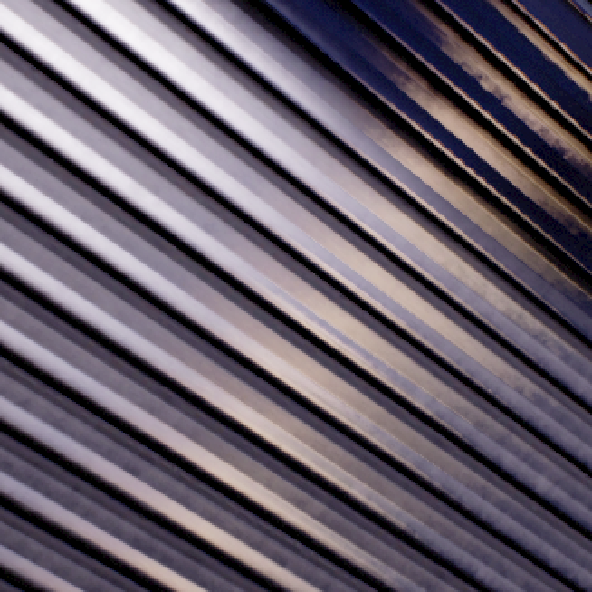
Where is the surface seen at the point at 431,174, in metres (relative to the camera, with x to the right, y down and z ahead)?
(0.33, -0.30, 1.42)

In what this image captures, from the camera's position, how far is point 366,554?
4.86ft

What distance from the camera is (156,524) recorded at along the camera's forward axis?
1.34m

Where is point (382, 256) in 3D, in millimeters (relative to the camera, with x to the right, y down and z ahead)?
(205, -100, 1410)

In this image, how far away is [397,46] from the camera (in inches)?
53.7

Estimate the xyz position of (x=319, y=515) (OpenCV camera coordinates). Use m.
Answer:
(0.05, 0.53, 1.44)

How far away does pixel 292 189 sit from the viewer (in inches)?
52.7

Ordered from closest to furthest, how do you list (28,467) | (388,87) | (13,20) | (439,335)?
(13,20), (28,467), (388,87), (439,335)

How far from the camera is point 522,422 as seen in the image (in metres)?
1.55

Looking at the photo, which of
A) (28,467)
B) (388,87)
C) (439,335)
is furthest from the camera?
(439,335)

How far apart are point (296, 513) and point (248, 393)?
12.6 inches

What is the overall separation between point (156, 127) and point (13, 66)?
0.32 m

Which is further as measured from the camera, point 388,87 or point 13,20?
point 388,87

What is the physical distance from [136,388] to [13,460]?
0.30 metres

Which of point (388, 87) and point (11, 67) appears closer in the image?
point (11, 67)

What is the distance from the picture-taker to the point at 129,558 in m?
1.33

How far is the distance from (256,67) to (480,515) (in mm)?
1244

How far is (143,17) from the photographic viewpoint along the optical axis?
122 centimetres

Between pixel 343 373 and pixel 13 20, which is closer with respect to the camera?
pixel 13 20

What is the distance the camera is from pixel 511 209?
148 centimetres

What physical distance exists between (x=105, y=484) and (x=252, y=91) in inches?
37.3

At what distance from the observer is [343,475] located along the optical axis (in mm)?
1443

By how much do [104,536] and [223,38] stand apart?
45.4 inches
